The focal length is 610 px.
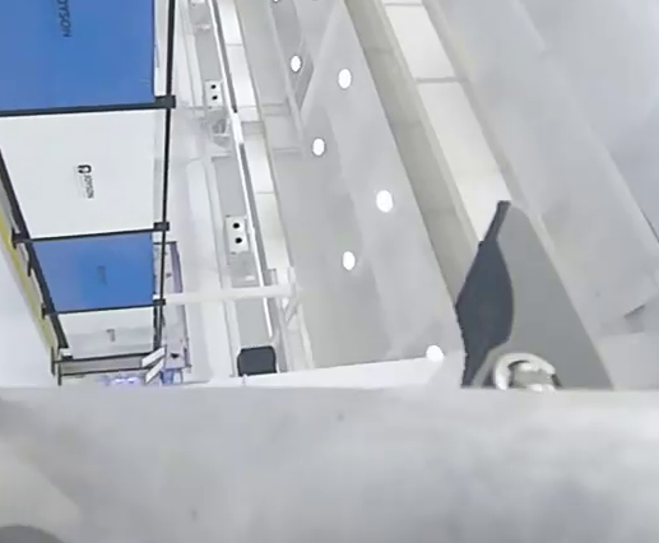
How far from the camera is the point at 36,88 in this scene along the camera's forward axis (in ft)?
9.023

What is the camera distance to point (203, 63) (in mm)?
6367

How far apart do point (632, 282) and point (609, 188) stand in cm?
68.8

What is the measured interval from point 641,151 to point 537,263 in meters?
4.991

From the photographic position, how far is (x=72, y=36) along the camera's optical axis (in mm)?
2553

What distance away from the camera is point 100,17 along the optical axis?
2.505m

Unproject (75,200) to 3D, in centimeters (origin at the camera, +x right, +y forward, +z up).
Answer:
(-154.3, 354.2, 41.7)

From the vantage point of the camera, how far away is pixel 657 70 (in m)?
4.342

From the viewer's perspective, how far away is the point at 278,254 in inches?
260.87

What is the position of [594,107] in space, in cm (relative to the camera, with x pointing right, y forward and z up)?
(192.5, 482.3, 121.5)

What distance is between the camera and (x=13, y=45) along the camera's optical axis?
2.493 meters

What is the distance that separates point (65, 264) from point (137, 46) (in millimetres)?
2009

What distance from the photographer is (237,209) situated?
638.1 cm

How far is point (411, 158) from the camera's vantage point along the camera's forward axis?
6086 mm

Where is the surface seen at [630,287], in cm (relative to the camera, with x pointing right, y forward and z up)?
(211.0, 491.9, -9.0)
